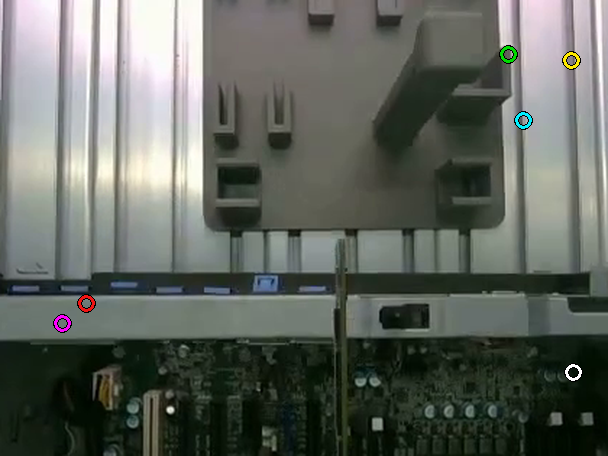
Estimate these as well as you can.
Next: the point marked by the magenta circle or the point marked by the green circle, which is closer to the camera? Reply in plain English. Comparing how far the point marked by the magenta circle and the point marked by the green circle are from the camera, the nearer is the point marked by the magenta circle.
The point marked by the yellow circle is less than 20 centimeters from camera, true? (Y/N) N
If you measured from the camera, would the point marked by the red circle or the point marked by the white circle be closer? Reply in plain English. The nearer to the camera, of the point marked by the red circle and the point marked by the white circle, is the point marked by the red circle.
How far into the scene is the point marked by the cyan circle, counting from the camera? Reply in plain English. The z-distance from the camera to the point marked by the cyan circle is 41.2 centimeters.
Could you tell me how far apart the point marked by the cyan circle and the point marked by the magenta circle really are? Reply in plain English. Measured point to point, the point marked by the cyan circle and the point marked by the magenta circle are 33.5 centimeters apart.
